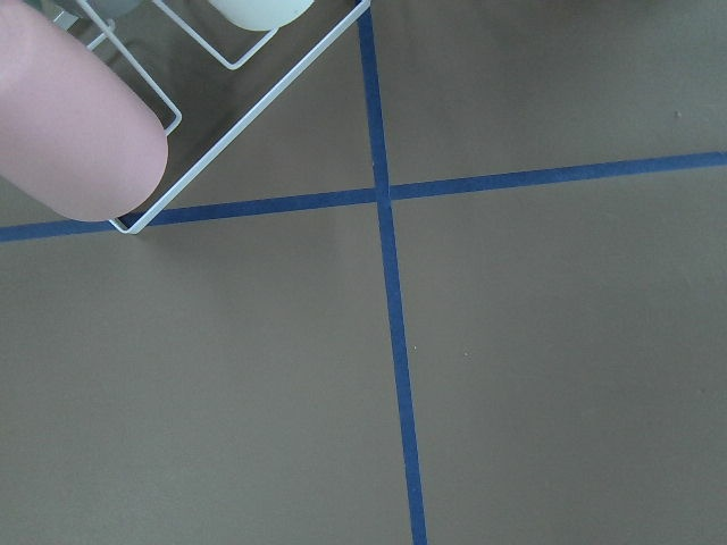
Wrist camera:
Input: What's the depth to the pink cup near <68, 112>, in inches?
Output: About 8.8 in.
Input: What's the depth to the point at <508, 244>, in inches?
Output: About 14.2 in.
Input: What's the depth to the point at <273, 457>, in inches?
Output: About 14.3 in.
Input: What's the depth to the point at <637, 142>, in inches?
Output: About 14.2 in.
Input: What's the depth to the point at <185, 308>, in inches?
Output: About 14.2 in.
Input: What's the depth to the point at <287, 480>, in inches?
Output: About 14.4 in.
